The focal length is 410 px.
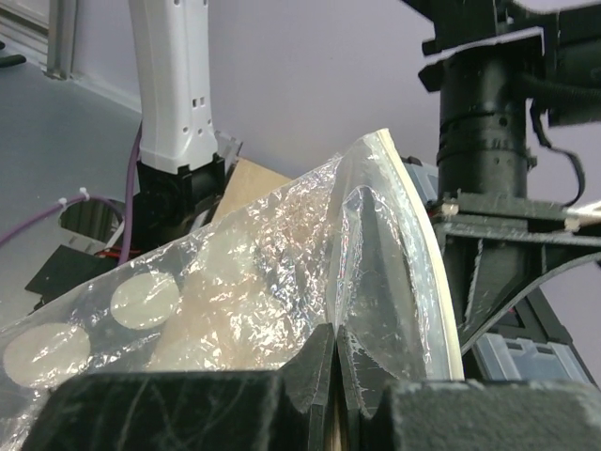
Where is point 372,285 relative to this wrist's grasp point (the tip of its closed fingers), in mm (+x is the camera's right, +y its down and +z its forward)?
(16, -14, 13)

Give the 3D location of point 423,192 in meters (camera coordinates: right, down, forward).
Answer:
(0.153, -0.041, 0.495)

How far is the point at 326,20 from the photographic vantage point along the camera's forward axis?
612mm

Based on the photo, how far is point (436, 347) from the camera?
0.458ft

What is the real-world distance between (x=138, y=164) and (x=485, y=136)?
0.337 meters

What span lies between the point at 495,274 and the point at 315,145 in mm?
562

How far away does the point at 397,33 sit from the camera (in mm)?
607

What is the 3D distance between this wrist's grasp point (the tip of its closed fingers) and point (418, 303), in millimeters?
32

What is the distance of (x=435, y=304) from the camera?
0.143m

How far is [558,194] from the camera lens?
74.0 cm

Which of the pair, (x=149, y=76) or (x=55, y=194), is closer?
(x=149, y=76)

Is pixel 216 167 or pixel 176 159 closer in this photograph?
pixel 176 159

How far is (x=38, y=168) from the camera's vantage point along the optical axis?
1.791 feet

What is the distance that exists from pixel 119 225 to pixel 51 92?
28.4cm

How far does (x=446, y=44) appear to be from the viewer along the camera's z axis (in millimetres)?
234

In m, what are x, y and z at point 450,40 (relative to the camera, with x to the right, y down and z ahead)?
(0.088, -0.109, 0.232)

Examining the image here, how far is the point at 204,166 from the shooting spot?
447mm

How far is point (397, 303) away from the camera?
0.496 feet

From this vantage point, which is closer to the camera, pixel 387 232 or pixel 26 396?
pixel 387 232

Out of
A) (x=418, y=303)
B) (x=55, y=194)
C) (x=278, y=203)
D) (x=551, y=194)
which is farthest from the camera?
(x=551, y=194)

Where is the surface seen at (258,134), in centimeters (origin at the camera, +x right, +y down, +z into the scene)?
(-7.4, -16.3, 74.9)

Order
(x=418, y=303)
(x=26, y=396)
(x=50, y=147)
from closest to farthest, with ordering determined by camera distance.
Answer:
(x=418, y=303) < (x=26, y=396) < (x=50, y=147)

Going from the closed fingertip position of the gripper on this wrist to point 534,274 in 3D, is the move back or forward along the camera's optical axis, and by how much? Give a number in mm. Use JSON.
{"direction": "forward", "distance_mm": 66}

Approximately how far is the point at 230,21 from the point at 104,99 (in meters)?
0.246

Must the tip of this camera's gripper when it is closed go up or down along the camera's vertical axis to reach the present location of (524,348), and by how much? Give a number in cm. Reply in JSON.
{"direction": "down", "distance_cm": 8.0}

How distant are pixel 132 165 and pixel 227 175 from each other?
27.8 centimetres

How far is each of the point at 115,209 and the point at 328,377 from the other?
20.34 inches
